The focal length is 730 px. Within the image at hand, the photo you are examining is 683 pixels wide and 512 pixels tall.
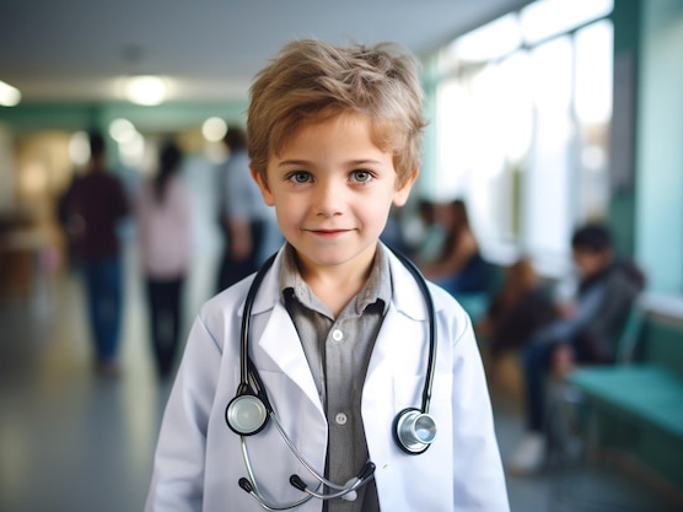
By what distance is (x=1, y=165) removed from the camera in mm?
12928

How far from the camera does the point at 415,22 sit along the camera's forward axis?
5.62 meters

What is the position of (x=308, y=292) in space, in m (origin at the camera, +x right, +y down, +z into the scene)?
(-0.05, 0.05, 1.02)

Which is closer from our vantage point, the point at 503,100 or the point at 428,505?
the point at 428,505

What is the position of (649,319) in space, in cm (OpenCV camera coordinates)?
(147, 30, 350)

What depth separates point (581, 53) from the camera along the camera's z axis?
486 cm

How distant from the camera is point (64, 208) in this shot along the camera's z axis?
16.6 ft

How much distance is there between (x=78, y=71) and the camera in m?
8.93

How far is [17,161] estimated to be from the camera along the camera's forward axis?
1359 centimetres

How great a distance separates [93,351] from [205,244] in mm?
8356

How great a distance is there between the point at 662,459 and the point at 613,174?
158cm

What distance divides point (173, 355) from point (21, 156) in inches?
412

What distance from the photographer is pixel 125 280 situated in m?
10.2

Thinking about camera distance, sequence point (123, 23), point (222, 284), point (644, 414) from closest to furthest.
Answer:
point (644, 414), point (222, 284), point (123, 23)

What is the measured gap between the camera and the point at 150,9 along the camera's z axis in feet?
17.0

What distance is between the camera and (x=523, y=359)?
3588 millimetres

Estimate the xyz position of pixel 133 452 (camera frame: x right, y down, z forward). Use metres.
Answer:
(-0.96, 0.91, 3.36)

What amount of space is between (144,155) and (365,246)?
1476 cm

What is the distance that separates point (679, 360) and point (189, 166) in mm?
11605

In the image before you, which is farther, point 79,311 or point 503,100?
point 79,311

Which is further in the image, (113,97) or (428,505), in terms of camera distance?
(113,97)

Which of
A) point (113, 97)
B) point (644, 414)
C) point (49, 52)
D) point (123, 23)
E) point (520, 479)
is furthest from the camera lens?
point (113, 97)

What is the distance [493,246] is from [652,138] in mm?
3052
